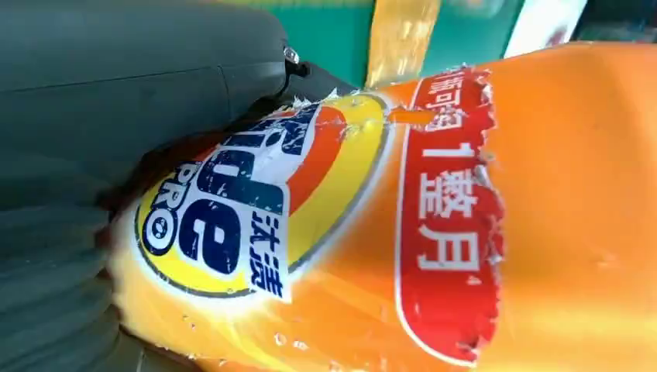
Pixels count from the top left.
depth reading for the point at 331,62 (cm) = 35
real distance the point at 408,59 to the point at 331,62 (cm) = 13
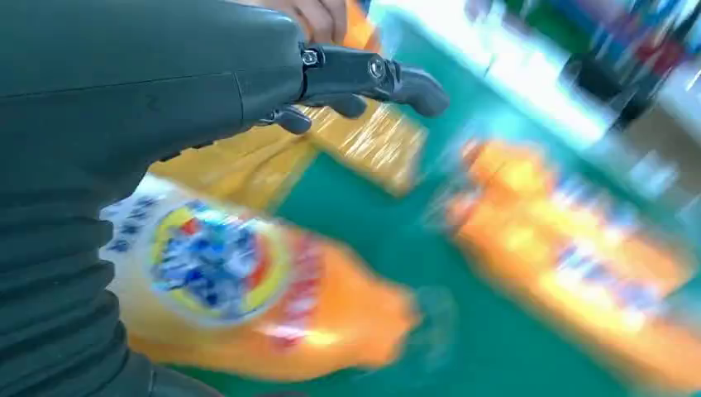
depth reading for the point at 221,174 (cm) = 29
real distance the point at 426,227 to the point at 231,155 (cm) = 21
